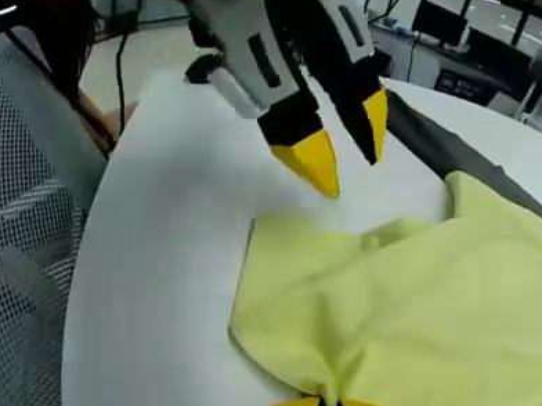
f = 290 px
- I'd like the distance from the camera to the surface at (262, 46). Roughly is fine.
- 12 cm.
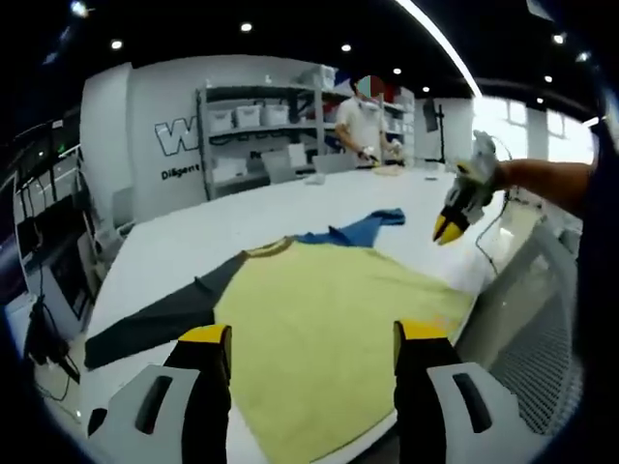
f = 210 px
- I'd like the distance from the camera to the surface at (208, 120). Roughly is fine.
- 174 cm.
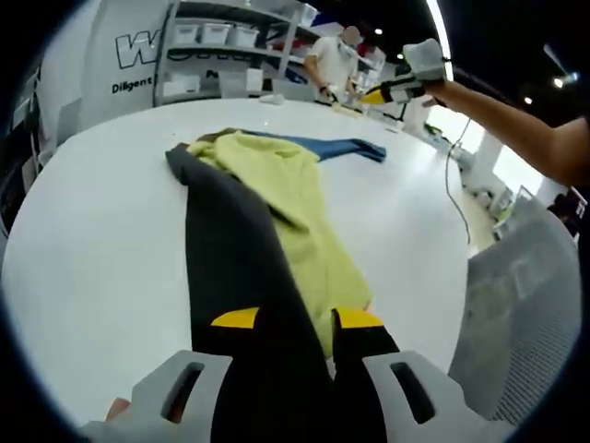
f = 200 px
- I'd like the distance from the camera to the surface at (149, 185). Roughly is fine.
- 20 cm.
